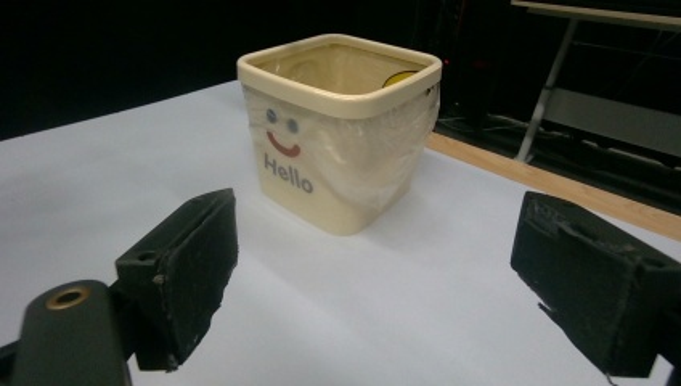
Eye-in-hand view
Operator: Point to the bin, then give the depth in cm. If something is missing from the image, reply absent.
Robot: x=322, y=172, 31 cm
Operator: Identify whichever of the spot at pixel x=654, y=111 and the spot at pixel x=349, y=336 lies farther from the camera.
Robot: The spot at pixel x=654, y=111.
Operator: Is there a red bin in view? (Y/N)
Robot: N.
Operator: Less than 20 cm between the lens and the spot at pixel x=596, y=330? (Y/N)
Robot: Y.
